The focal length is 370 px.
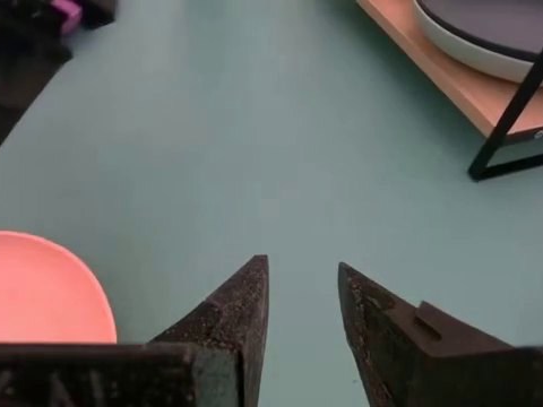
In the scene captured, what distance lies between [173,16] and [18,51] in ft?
0.919

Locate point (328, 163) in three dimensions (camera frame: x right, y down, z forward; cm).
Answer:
(4.6, -3.2, 29.8)

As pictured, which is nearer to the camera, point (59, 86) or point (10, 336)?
point (10, 336)

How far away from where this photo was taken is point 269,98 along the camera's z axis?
1.133ft

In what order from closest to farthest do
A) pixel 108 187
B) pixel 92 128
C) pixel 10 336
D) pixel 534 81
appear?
pixel 10 336, pixel 534 81, pixel 108 187, pixel 92 128

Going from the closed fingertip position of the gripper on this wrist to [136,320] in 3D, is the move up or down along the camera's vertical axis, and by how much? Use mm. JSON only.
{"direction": "down", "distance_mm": 51}

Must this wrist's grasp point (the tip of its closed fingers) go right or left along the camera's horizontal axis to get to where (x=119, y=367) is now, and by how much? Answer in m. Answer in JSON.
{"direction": "left", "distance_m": 0.023}

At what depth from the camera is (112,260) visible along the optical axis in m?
0.241

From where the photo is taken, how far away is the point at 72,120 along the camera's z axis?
0.322 m

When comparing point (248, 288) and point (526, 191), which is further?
point (526, 191)

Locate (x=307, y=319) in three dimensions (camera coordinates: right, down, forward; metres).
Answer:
(0.021, 0.070, 0.221)

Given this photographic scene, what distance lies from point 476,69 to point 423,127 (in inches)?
2.38

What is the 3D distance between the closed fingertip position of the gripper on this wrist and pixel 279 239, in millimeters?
145

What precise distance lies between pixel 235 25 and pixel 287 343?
0.360m

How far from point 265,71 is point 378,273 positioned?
234mm

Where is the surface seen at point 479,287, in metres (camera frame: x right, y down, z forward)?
(0.133, 0.054, 0.236)

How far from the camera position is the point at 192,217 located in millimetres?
264

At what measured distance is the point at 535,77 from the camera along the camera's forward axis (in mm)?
228

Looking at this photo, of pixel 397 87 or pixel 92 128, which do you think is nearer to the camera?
pixel 92 128

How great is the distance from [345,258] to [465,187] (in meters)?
0.119

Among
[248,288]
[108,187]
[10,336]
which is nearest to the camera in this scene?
[248,288]

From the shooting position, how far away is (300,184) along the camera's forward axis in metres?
0.284

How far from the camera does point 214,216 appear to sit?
26.4 centimetres

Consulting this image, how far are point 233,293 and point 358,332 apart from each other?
0.106ft

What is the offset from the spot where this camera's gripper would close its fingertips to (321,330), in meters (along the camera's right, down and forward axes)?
(0.022, 0.057, 0.109)

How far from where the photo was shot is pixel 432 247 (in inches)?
9.99

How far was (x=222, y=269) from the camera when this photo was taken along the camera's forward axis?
9.44 inches
